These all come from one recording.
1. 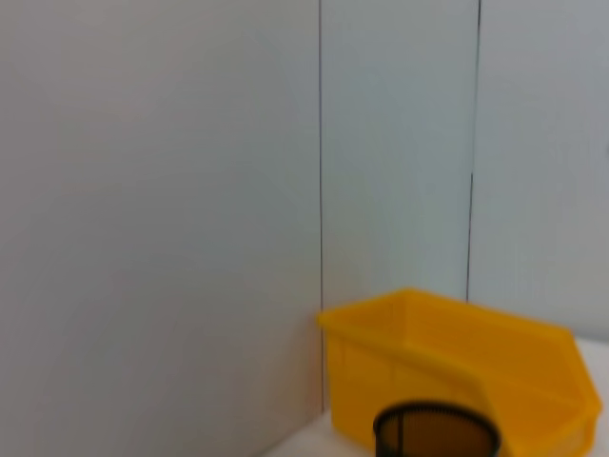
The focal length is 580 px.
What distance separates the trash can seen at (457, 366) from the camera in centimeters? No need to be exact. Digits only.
46
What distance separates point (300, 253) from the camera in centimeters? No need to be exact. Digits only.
57
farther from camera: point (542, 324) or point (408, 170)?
point (408, 170)
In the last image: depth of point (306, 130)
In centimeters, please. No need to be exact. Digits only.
56
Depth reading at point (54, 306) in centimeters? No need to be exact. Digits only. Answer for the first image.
37
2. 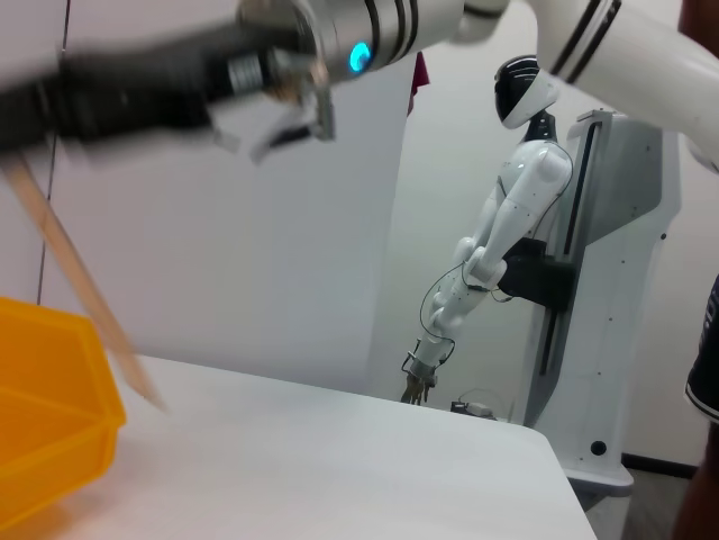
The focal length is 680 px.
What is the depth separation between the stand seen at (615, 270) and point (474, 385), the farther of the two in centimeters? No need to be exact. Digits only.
80
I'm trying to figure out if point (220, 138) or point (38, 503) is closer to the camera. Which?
point (38, 503)
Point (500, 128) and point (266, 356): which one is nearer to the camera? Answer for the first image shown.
point (266, 356)
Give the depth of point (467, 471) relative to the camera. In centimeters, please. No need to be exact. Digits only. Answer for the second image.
61
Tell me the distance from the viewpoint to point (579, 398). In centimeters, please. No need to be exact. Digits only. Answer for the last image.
197
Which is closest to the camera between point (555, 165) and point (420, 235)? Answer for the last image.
point (555, 165)
